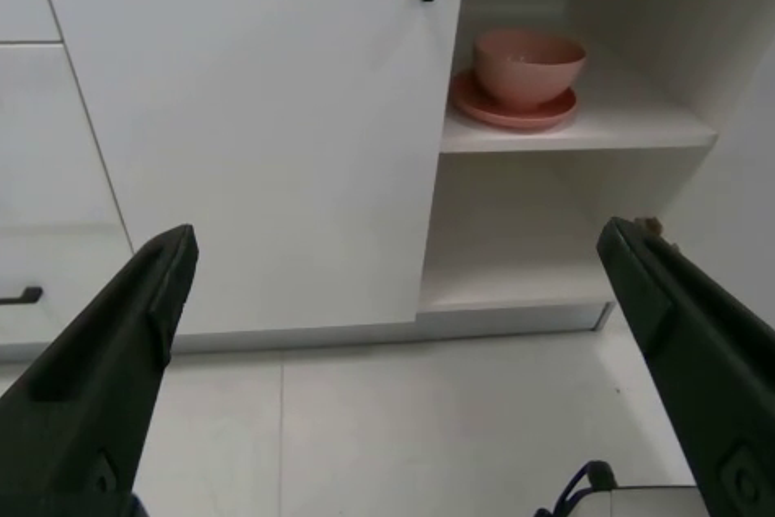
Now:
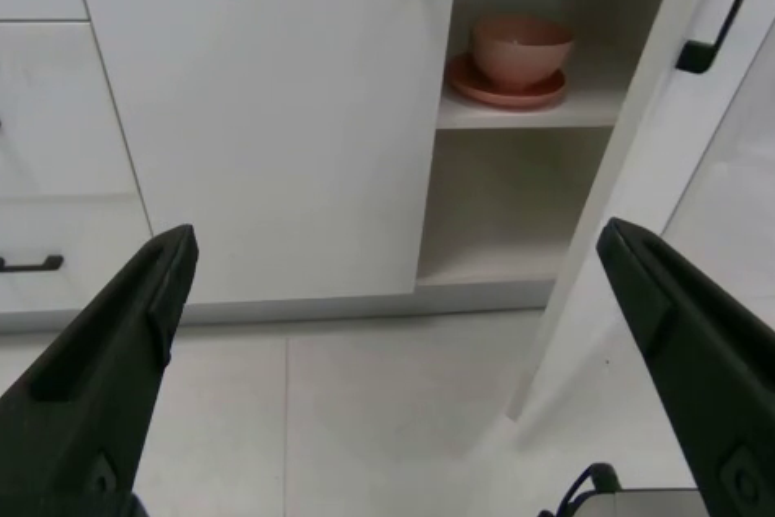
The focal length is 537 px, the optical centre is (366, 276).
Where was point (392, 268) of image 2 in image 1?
[392, 295]
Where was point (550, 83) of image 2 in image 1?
[560, 103]
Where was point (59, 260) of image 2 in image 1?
[38, 292]
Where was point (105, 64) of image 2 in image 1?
[81, 88]
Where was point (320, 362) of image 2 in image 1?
[317, 394]
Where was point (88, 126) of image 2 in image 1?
[65, 154]
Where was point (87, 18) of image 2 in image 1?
[60, 40]
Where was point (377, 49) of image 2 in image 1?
[377, 71]
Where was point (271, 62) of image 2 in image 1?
[262, 86]
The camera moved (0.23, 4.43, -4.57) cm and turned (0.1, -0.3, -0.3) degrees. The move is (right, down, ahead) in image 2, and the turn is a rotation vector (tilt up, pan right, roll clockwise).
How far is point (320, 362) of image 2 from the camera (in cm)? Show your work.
Same point in image 1: (317, 394)
Lens distortion: small
With the camera's turn undone = (317, 394) rotated by (-0.1, 0.3, 0.3) degrees = (319, 395)
Shift in y = 395 − 362 = 33 px
Pixels from centre = 395 − 276 = 119 px
Depth = (focal length × move down − pixels from centre × move ahead) / shift = (537 × 4.43 − 119 × (-4.57)) / 33 = (2378.91 − (-543.83)) / 33 = 2922.74 / 33 = 88.6 cm
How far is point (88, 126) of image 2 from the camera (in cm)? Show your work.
Same point in image 1: (65, 154)
Lens distortion: small
With the camera's turn undone = (65, 154) rotated by (-0.1, 0.3, 0.3) degrees = (69, 154)
Shift in y = 154 − 126 = 28 px
Pixels from centre = 154 − 276 = -122 px
Depth = (focal length × move down − pixels from centre × move ahead) / shift = (537 × 4.43 − (-122) × (-4.57)) / 28 = (2378.91 − 557.54) / 28 = 1821.37 / 28 = 65.0 cm
